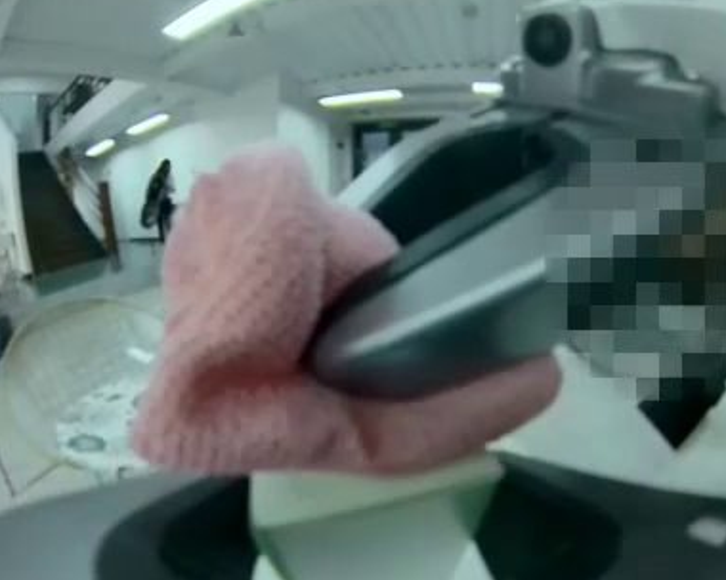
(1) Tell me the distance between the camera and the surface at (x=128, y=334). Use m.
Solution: 0.79 metres
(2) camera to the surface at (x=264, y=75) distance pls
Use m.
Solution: 3.50 metres
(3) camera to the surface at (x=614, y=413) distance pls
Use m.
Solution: 1.23 metres
